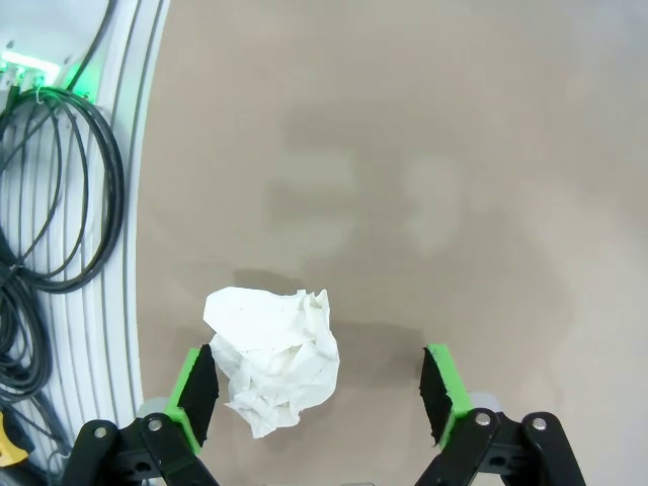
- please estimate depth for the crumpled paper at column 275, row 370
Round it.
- The crumpled paper at column 275, row 370 sits about 12 cm away.
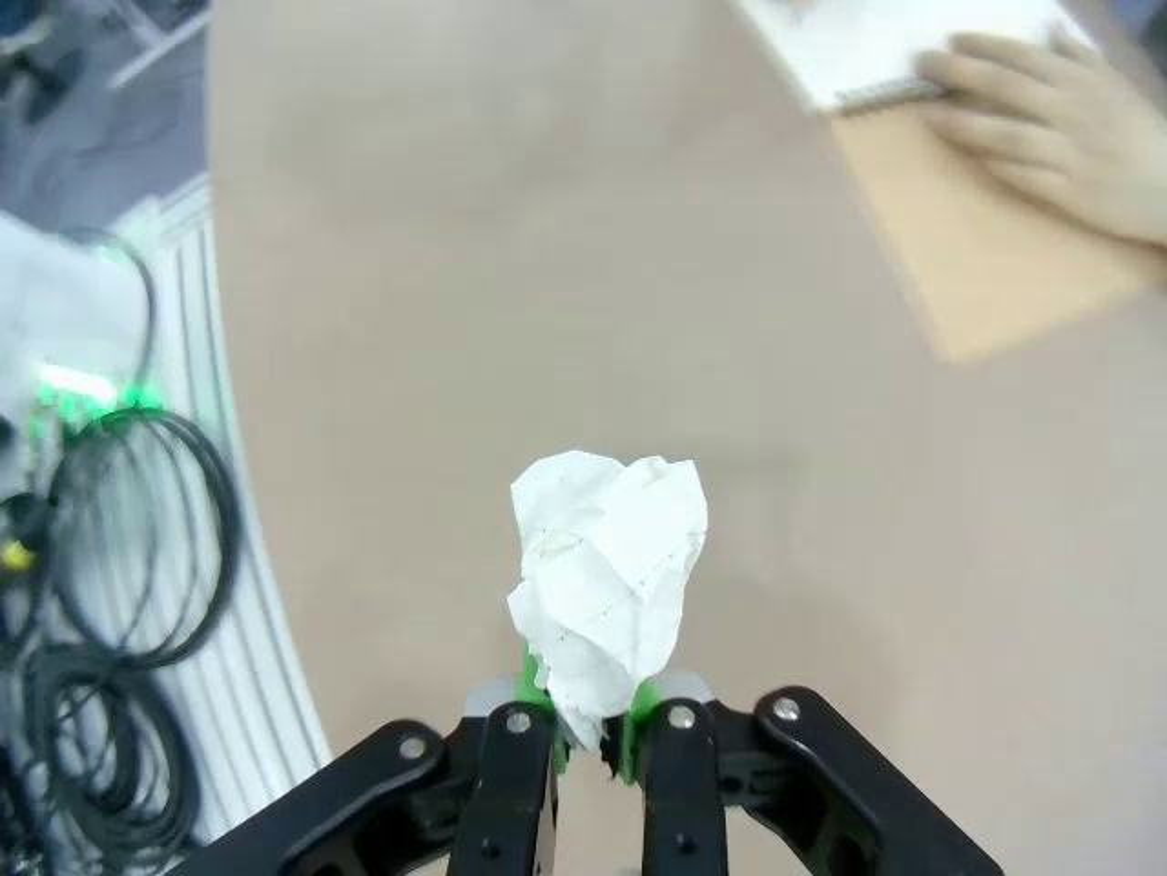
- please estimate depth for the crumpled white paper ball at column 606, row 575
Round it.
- The crumpled white paper ball at column 606, row 575 sits about 11 cm away.
